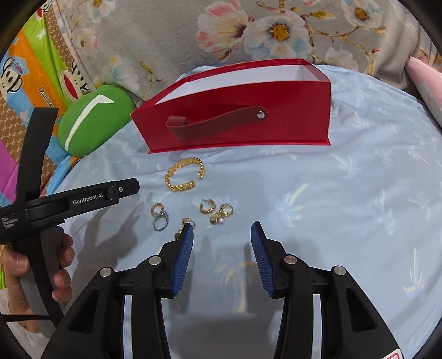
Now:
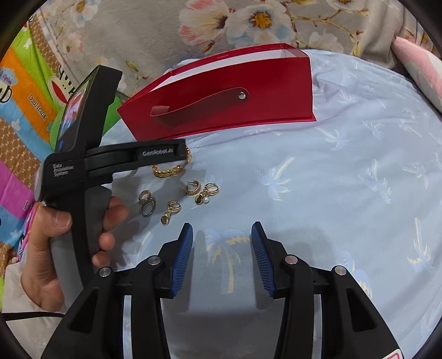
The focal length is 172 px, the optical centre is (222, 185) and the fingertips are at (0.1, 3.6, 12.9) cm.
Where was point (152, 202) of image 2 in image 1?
[165, 216]
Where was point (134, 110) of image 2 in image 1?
[148, 117]
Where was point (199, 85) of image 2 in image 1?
[218, 99]
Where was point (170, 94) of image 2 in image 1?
[187, 105]
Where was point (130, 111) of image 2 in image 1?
[144, 117]
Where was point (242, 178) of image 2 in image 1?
[257, 202]
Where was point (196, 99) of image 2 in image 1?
[215, 115]
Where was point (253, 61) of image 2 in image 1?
[274, 81]
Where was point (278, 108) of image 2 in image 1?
[295, 129]
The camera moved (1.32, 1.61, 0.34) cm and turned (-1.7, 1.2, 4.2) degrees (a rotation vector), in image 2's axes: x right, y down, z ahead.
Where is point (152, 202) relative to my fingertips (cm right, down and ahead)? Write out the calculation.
In image 1: (165, 216)
Lens distortion: too large to triangulate
Depth by eye ≈ 18.7 cm
Right of the camera ≈ -8.1 cm
Down from the camera ≈ 2.0 cm
From the fingertips = (right, down, depth) - fingertips = (-8.1, 2.0, 18.7) - (0.1, 3.6, 12.9) = (-8.2, -1.6, 5.8) cm
Would the fingertips close on that exact spot? no
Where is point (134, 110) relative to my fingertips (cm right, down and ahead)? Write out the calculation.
In image 1: (148, 117)
Lens distortion: too large to triangulate
Depth by eye ≈ 24.8 cm
Right of the camera ≈ -15.2 cm
Down from the camera ≈ -13.1 cm
From the fingertips = (right, down, depth) - fingertips = (-15.2, -13.1, 24.8) - (0.1, 3.6, 12.9) = (-15.3, -16.7, 11.9) cm
Would the fingertips close on that exact spot? no
